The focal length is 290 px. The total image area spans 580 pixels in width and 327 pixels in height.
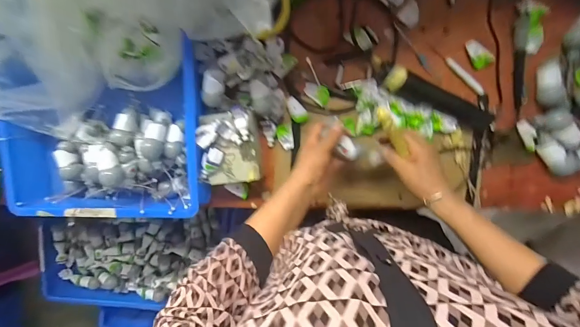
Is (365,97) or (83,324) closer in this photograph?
(365,97)

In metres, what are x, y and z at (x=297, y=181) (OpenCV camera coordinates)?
(0.010, 0.025, 0.395)

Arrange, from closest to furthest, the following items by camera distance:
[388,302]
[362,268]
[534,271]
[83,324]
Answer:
[388,302] < [362,268] < [534,271] < [83,324]

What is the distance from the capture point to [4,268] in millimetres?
1161

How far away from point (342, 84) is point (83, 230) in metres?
0.856

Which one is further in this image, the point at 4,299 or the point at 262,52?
the point at 4,299

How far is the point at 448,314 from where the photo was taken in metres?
0.158

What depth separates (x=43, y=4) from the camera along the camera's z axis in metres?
0.410

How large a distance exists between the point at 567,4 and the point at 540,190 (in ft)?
1.037

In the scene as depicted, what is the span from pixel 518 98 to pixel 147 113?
65.1cm

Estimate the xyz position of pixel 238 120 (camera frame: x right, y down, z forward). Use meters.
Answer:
(-0.087, -0.072, 0.487)

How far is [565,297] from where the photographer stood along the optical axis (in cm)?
29.0

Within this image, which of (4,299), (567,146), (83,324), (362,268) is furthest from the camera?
(83,324)

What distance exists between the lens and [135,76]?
517mm

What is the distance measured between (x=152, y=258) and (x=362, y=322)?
89.0 cm

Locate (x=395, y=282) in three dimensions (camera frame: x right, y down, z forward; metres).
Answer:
(0.068, 0.076, 0.186)

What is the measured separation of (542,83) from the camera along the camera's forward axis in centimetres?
47.6

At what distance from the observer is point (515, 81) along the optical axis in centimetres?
48.6

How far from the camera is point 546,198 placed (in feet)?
1.686

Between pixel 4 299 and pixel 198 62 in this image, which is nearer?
pixel 198 62

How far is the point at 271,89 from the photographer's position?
0.512 metres

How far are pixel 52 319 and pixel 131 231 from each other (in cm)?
122.1

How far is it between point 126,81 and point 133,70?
2.4 cm
